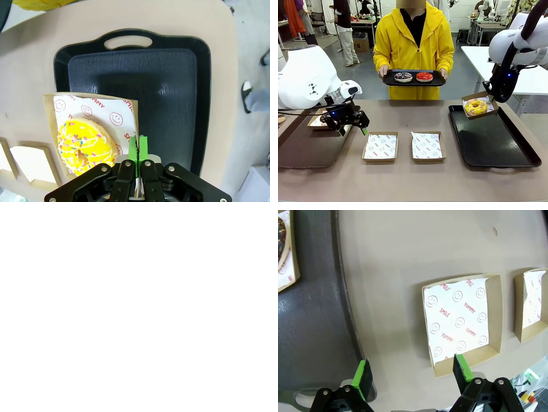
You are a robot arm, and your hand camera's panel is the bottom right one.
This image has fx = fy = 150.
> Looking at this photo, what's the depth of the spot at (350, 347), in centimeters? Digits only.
21.3
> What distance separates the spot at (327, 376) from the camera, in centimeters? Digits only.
21.7
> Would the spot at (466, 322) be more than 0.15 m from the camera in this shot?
Yes.
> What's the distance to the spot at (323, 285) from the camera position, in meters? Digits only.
0.185
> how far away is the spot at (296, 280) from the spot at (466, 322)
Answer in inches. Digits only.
10.6
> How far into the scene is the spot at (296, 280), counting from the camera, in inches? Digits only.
6.3
